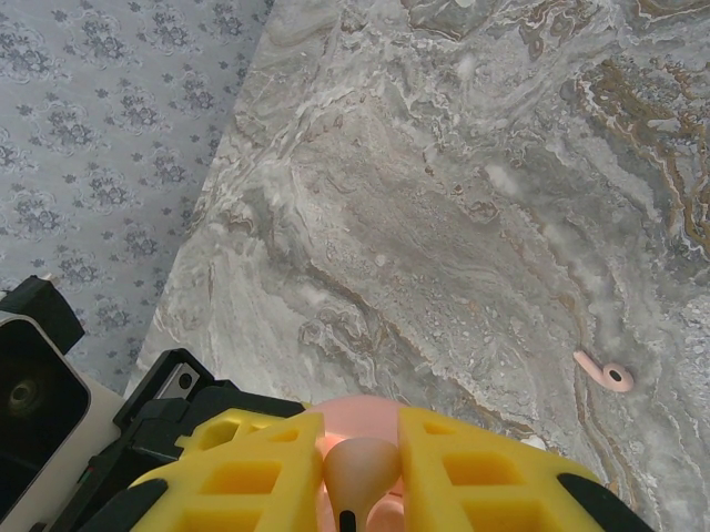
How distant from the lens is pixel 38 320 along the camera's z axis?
119 mm

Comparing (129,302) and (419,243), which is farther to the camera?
(129,302)

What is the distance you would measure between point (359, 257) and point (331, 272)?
0.114 ft

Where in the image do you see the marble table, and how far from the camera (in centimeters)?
(444, 166), 34.2 centimeters

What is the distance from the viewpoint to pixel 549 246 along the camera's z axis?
0.896 ft

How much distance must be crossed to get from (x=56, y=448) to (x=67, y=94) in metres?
0.56

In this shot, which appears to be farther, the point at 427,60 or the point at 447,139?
the point at 427,60

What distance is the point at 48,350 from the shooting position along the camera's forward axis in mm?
110

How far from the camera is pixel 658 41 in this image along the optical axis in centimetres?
25.9

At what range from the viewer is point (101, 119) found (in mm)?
554

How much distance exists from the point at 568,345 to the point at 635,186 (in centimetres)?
10.0

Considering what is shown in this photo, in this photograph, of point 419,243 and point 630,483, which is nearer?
point 630,483

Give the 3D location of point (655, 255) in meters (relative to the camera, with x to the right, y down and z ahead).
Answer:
(0.163, -0.006, 0.234)

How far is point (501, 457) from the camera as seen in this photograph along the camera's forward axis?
70 millimetres

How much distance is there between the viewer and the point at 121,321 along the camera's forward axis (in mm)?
644

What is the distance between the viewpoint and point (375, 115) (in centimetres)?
40.9

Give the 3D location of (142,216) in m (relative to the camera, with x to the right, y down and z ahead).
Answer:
(-0.309, -0.072, 0.622)

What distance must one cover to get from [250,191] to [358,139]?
0.561 feet
